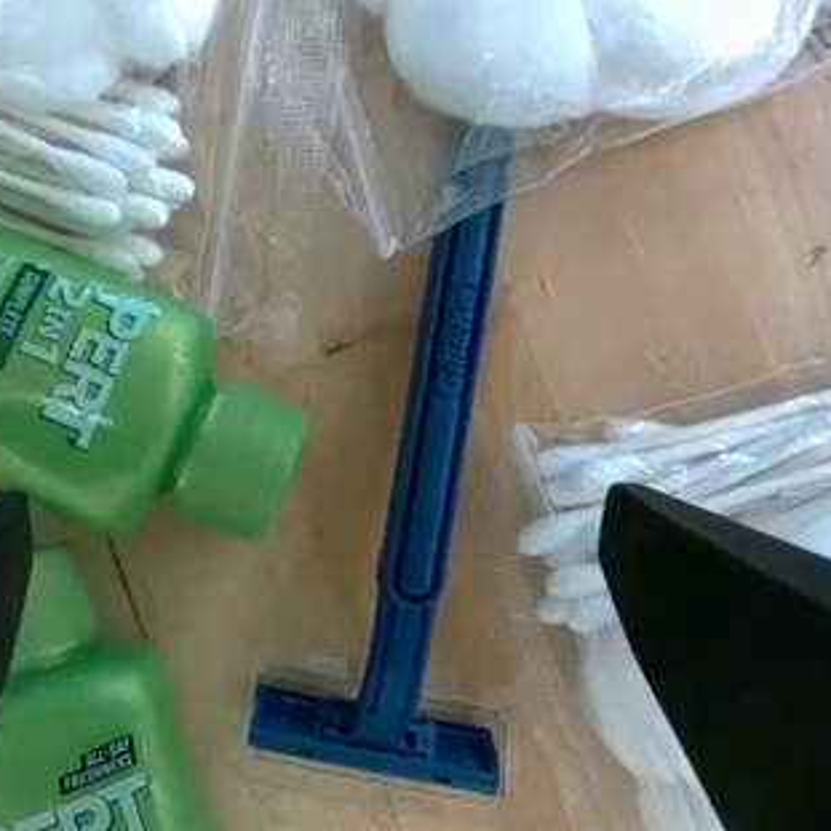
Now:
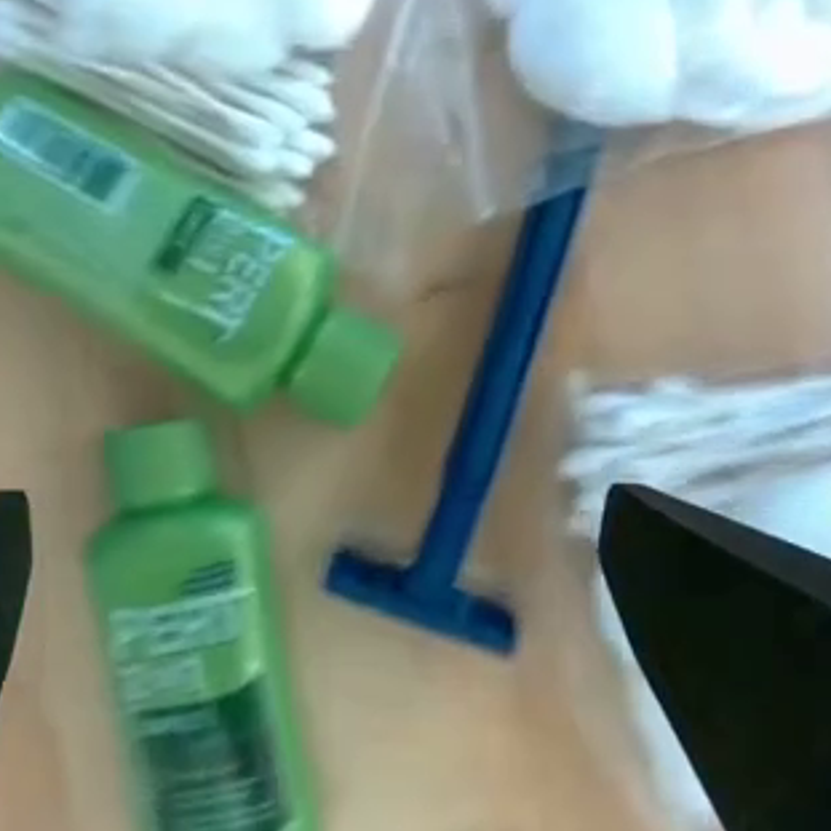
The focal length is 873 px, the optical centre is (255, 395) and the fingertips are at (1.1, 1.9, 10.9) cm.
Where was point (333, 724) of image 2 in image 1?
out of view
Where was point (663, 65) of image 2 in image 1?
[575, 45]
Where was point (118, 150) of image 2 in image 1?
out of view
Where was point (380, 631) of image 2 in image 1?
[329, 788]
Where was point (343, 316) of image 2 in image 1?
[229, 394]
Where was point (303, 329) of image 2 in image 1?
[182, 418]
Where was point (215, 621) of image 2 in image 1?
[113, 823]
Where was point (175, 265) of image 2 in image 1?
[3, 356]
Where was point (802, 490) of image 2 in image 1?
[814, 531]
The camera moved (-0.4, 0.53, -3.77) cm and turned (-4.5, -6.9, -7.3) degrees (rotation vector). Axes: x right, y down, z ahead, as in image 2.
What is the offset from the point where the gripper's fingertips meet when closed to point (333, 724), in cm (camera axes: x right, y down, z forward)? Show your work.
Same point in image 1: out of view, so can't triangulate
Depth ≈ 18.6 cm
Right of the camera = (x − centre x) × depth / focal length = (333 − 255) × 18.6 / 873 = 1.7 cm
Down from the camera = (y − centre y) × depth / focal length = (724 − 395) × 18.6 / 873 = 7.0 cm
Offset = (right, down, depth) − fingertips = (1.7, 7.0, 18.6) − (1.1, 1.9, 10.9) = (0.6, 5.1, 7.7) cm
Would closing now pinch that exact spot? no
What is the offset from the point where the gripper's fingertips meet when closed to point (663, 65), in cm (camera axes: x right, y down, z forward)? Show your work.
Same point in image 1: (575, 45)
Lens distortion: small
With the camera's turn undone = (575, 45) rotated by (4.5, 6.9, 7.3) degrees = (766, -5)
Disparity in x = 766 − 663 = 103 px
Pixels from centre = 766 − 255 = 511 px
Depth = (focal length × move right − pixels from centre × move ahead) / disparity = (873 × (-0.4) − 511 × (-3.77)) / 103 = (-349.2 − (-1926.47)) / 103 = 1577.27 / 103 = 15.3 cm
Right of the camera = (x − centre x) × depth / focal length = (663 − 255) × 15.3 / 873 = 7.2 cm
Down from the camera = (y − centre y) × depth / focal length = (65 − 395) × 15.3 / 873 = -5.8 cm
Offset = (right, down, depth) − fingertips = (7.2, -5.8, 15.3) − (1.1, 1.9, 10.9) = (6.1, -7.7, 4.4) cm
Would closing now pinch that exact spot? no
